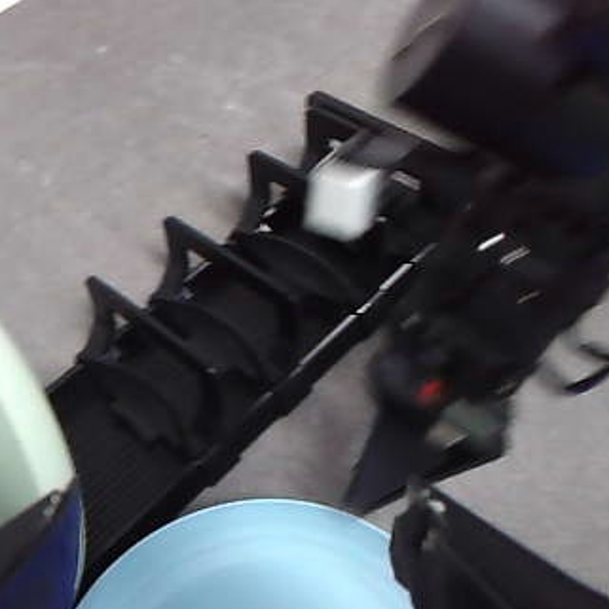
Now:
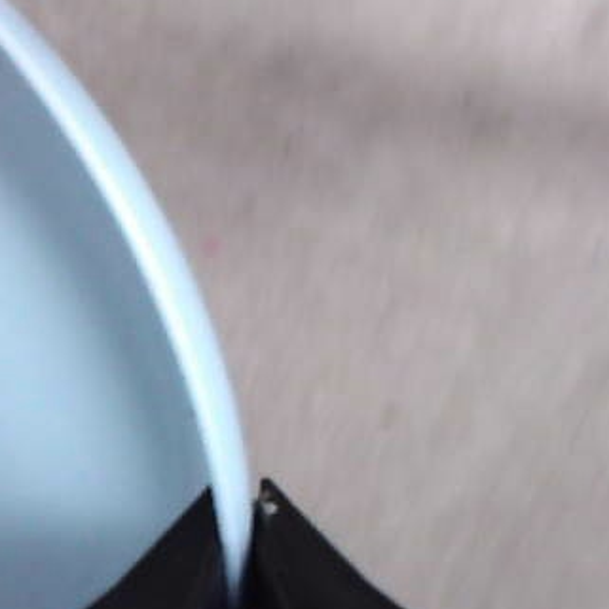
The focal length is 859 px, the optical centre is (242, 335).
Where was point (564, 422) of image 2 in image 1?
out of view
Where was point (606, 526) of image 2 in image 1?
out of view
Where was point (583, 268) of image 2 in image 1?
out of view
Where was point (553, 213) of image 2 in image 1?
out of view
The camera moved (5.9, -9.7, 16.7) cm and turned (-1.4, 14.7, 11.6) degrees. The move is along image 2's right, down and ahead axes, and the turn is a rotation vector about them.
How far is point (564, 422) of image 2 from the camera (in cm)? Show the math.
In image 1: out of view, so can't triangulate
Depth ≈ 38.2 cm
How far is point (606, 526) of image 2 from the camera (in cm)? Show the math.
In image 1: out of view, so can't triangulate
Depth ≈ 35.4 cm
